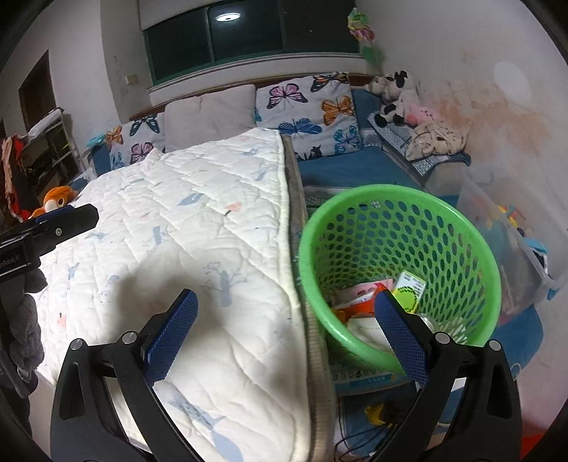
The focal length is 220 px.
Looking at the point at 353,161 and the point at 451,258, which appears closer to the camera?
the point at 451,258

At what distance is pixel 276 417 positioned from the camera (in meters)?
0.119

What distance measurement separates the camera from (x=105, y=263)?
0.261 m

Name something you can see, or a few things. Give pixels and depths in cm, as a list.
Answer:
- green perforated basket [391,192]: 30.4 cm
- green-and-yellow carton [410,288]: 31.1 cm

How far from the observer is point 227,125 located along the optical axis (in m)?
1.071

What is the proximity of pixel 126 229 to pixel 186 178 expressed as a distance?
0.555ft

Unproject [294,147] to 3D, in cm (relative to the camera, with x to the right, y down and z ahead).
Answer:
(4.9, -43.4, 111.0)

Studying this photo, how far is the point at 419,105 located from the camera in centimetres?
86.5

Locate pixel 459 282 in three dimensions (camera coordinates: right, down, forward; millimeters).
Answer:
(267, 81, 251)

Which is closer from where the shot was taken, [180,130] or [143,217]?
[143,217]

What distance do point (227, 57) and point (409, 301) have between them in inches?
87.34

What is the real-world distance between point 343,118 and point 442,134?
56.2 cm

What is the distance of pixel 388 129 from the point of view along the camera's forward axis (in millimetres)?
1023

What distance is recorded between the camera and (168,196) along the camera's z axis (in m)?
0.380

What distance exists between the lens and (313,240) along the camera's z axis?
0.244 meters

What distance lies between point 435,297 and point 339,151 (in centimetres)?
99.6

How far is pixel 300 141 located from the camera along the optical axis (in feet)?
3.605

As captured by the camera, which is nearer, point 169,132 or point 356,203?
point 356,203
